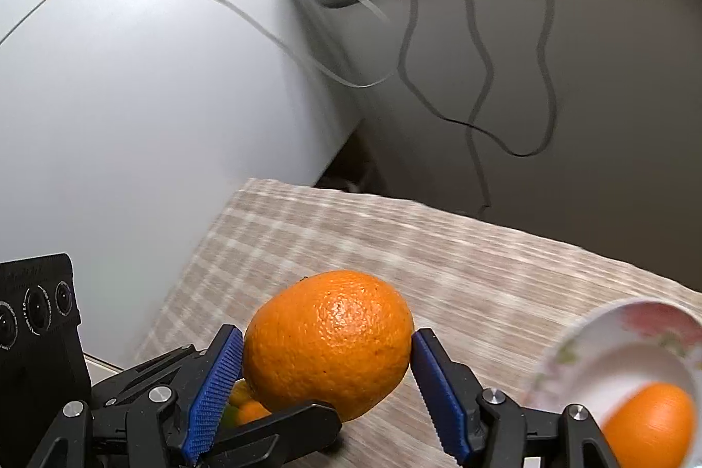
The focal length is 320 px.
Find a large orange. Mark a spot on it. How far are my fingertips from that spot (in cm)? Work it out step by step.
Where the fingertips would meet: at (325, 339), depth ≈ 12.9 cm
Large orange: at (333, 338), depth ≈ 9.8 cm
Forward = object depth - fingertip depth = 9.8 - 12.9 = -3.1 cm
Right of the fingertips ≈ 0.2 cm
Down from the fingertips ≈ -0.9 cm
Total distance = sqrt(forward^2 + right^2 + down^2) = sqrt((-3.1)^2 + 0.2^2 + (-0.9)^2) = 3.2 cm
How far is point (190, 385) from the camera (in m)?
0.077
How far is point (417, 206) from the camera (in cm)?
26.8
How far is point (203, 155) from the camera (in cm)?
39.4
